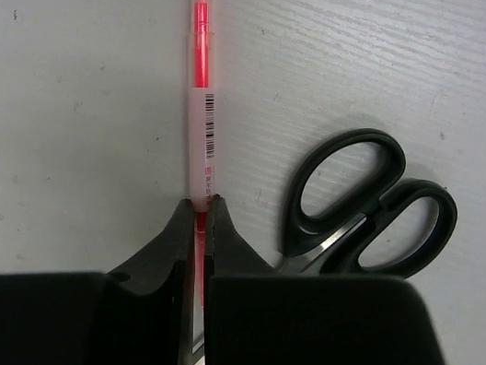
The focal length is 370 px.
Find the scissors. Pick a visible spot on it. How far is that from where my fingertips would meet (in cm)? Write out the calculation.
Where the fingertips would meet: pixel (205, 206), depth ≈ 14.9 cm
Scissors: pixel (325, 243), depth ≈ 14.6 cm
Forward = object depth − fingertip depth = 14.6 − 14.9 = -0.3 cm
Right of the fingertips ≈ 4.8 cm
Down from the fingertips ≈ 1.5 cm
Distance = √(forward² + right² + down²) = √((-0.3)² + 4.8² + 1.5²) = 5.0 cm
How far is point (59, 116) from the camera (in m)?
0.146
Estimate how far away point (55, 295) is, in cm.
3.2
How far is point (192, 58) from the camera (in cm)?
13.7
